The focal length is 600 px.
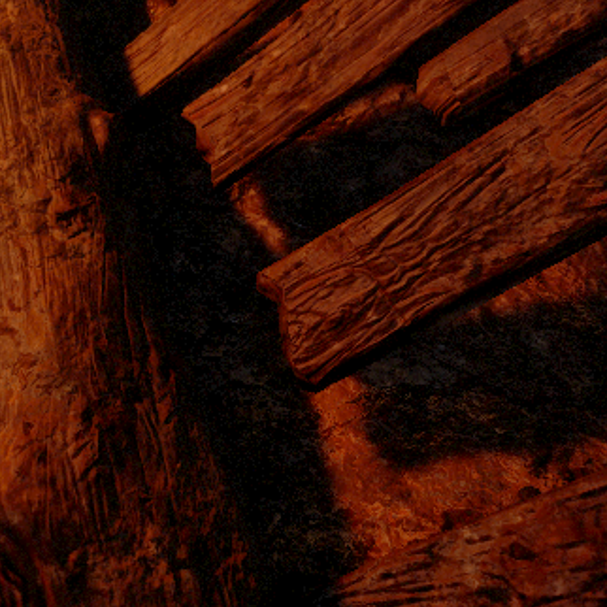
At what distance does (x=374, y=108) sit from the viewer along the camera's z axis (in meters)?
1.49

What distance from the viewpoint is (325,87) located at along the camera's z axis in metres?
1.24

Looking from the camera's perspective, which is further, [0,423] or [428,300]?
[428,300]

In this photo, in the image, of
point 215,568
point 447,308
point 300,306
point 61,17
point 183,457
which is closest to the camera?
point 215,568

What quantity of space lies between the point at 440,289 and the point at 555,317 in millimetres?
319

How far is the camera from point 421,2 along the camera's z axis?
1197 mm

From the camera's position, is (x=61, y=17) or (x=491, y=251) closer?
(x=491, y=251)

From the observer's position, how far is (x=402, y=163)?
1424mm

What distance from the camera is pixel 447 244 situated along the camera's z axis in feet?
3.50

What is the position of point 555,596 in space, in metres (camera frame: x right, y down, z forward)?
(0.31, 0.37, 0.89)

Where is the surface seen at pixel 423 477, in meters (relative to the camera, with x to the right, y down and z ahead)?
(0.19, 0.29, 1.15)

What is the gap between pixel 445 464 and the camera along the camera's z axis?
1.15 meters

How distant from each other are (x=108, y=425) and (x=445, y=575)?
518 mm

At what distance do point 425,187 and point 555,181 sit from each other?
19cm

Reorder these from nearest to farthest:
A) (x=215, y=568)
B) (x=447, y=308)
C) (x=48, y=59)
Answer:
(x=215, y=568) → (x=447, y=308) → (x=48, y=59)

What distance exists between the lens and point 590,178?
39.6 inches

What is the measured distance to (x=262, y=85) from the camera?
1.30 metres

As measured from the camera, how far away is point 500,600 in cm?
91

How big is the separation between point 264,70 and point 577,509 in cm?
98

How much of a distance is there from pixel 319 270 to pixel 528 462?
468 mm

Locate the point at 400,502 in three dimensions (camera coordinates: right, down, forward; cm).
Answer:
(15, 33, 113)

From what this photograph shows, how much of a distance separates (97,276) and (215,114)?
537 mm

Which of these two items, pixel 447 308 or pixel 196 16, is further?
pixel 196 16
